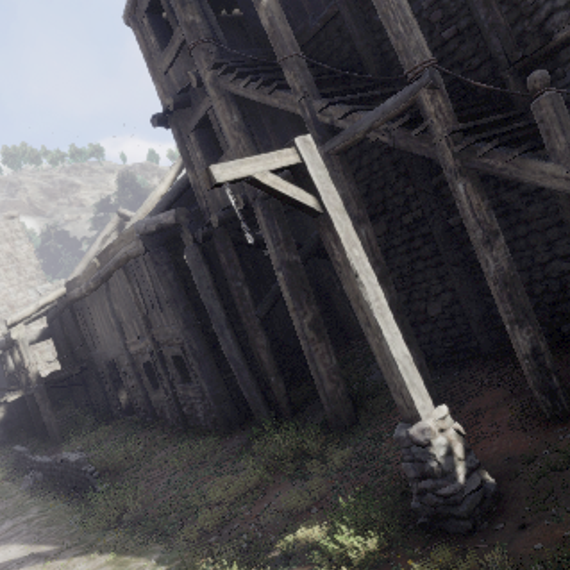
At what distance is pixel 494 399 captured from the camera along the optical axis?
932cm

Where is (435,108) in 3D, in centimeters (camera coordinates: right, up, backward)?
(210, 247, -765)

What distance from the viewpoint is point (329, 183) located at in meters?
6.66

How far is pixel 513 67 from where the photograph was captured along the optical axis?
8.70 metres

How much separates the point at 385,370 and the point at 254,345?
7097mm

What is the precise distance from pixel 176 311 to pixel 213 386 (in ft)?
7.13

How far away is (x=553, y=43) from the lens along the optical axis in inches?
320

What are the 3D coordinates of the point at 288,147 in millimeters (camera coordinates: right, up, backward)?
(70, 1617, -6629)

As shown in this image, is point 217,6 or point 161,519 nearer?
point 161,519

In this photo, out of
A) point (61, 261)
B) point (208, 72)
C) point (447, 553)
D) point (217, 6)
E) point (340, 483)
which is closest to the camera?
point (447, 553)

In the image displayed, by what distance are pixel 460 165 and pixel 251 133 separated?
206 inches

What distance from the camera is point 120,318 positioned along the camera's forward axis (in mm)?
19260

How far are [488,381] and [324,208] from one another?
17.6 feet

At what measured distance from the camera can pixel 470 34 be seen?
30.3 ft

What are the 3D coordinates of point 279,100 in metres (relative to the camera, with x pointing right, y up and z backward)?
(-0.05, 3.32, -10.18)

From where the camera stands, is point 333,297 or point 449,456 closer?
point 449,456

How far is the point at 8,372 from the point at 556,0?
83.4ft

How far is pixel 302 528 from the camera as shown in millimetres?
7884

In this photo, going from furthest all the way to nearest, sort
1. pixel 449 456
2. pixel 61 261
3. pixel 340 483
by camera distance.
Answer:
pixel 61 261 → pixel 340 483 → pixel 449 456

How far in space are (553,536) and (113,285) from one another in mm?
15833

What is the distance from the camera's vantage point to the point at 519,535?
5844 millimetres

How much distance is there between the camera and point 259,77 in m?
10.6

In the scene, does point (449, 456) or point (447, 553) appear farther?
point (449, 456)
